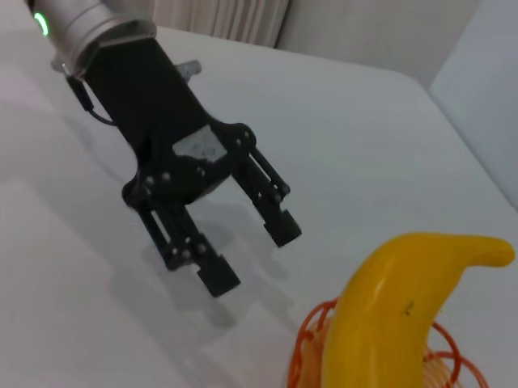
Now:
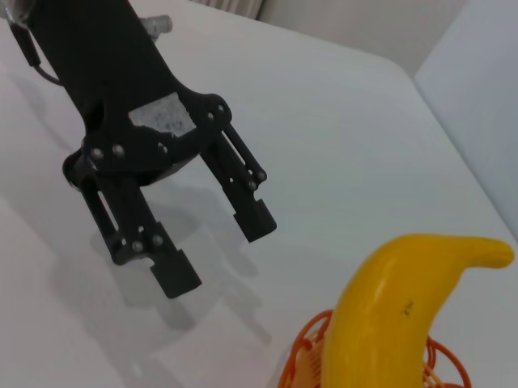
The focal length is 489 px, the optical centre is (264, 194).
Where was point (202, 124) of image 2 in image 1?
[232, 149]
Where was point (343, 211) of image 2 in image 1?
[365, 217]
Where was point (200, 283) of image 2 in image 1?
[239, 282]
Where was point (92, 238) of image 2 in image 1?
[144, 251]
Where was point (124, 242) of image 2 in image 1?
[175, 251]
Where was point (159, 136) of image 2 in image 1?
[197, 162]
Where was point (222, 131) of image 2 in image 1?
[249, 153]
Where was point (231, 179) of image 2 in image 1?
[260, 194]
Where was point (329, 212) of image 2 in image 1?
[351, 218]
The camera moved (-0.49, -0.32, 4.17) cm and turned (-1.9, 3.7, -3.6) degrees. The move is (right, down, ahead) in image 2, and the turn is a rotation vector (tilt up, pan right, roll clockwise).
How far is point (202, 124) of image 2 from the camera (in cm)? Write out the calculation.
In image 1: (232, 149)
Lens distortion: small
Without the rotation = (232, 149) rotated by (1.9, -3.7, 3.6) degrees = (203, 129)
Disparity in y = 129 - 124 = 5 px, too small to triangulate
Depth: about 24.5 cm
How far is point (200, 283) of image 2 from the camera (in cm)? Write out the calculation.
In image 1: (239, 282)
Lens distortion: small
Without the rotation = (239, 282) rotated by (1.9, -3.7, 3.6) degrees = (202, 263)
Disparity in y = 263 - 283 = -20 px
Pixels from centre = 263 - 194 = 69 px
Depth = (focal length * move down - pixels from centre * move ahead) / disparity = (489 * (-0.32) - 69 * 4.17) / (-20) = (-156.48 - 287.73) / (-20) = -444.21 / (-20) = 22.2 cm
